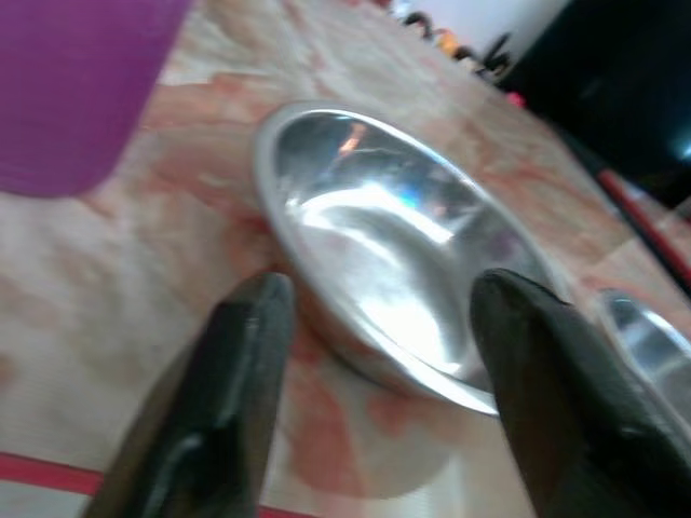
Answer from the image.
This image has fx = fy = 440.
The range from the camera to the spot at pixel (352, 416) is 0.158 m.
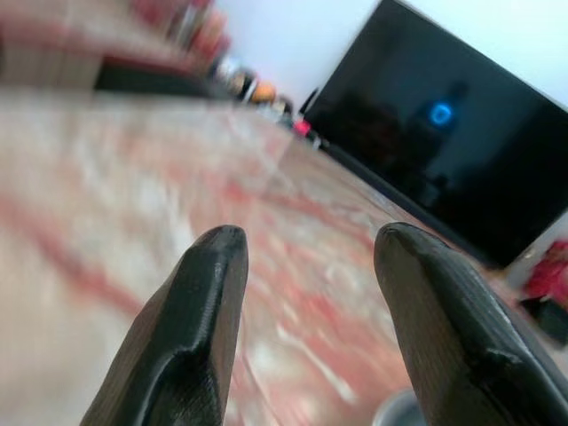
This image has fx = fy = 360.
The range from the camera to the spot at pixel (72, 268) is 0.214 m.
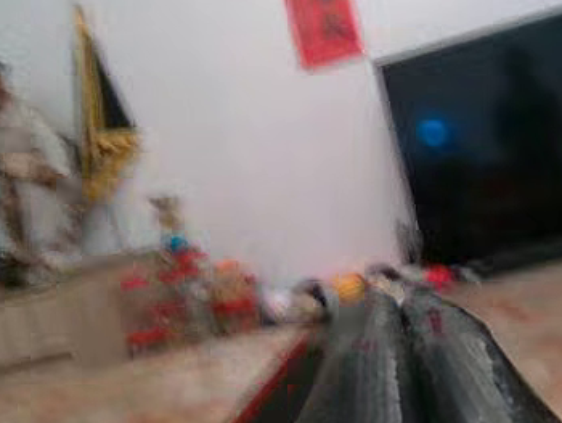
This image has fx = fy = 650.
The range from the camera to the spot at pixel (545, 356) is 0.627 m.
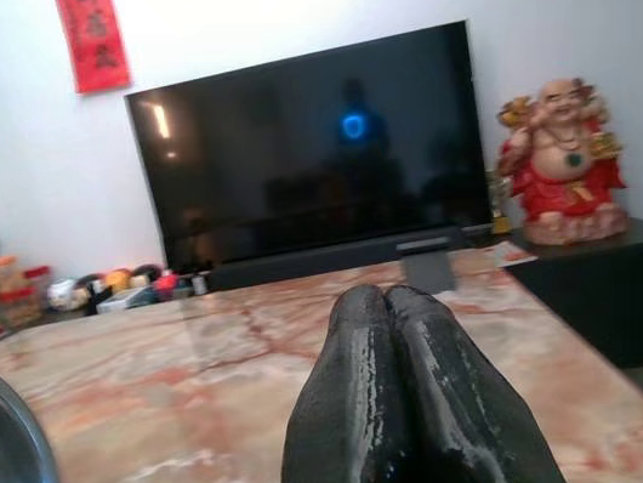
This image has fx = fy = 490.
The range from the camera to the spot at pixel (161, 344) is 0.662 m.
